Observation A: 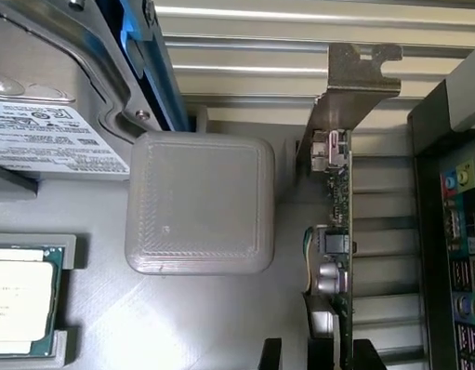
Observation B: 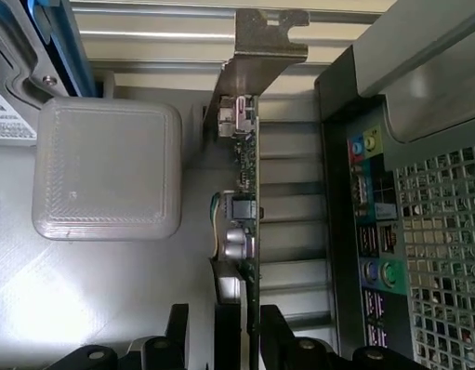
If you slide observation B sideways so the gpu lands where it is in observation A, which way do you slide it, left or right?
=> Right
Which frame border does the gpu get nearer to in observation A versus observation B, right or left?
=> Right
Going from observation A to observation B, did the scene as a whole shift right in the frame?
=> No
